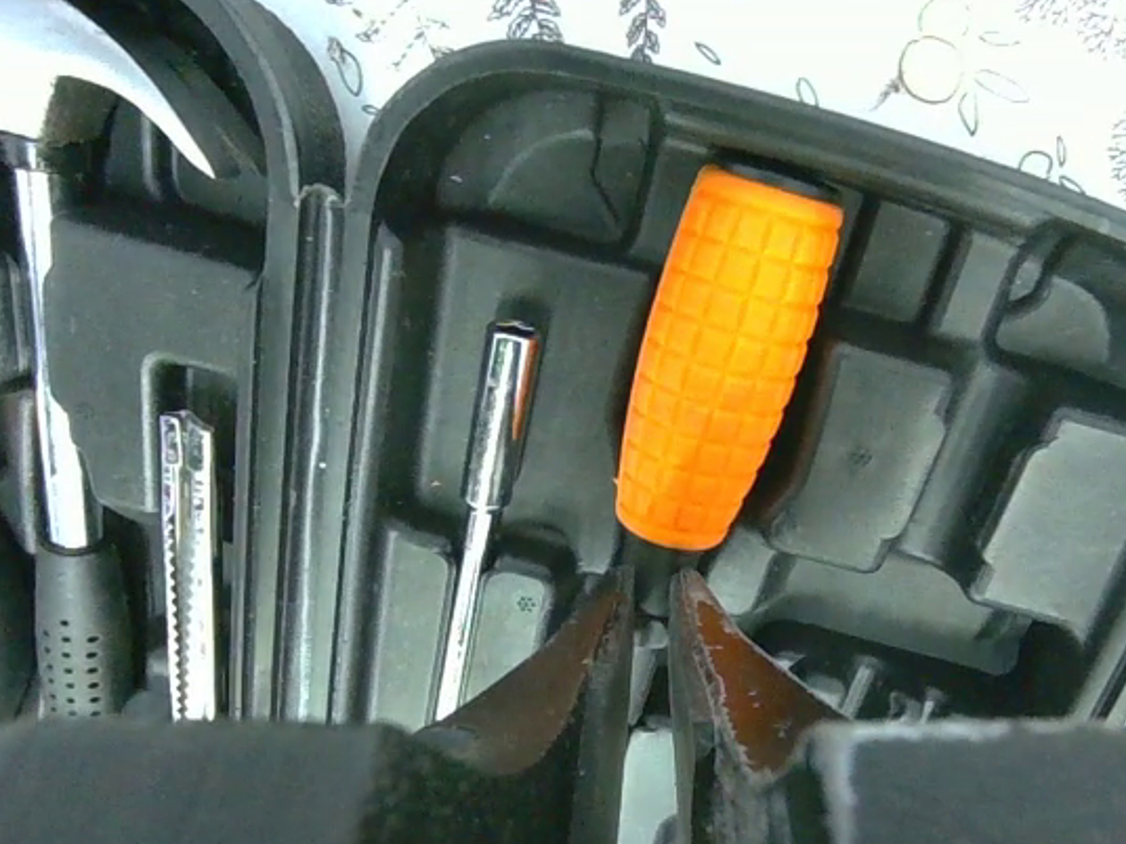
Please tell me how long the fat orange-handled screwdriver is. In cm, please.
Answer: 6.2 centimetres.
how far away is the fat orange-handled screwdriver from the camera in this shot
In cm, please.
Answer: 12.5 centimetres.
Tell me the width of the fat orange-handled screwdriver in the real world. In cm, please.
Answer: 2.5 centimetres.
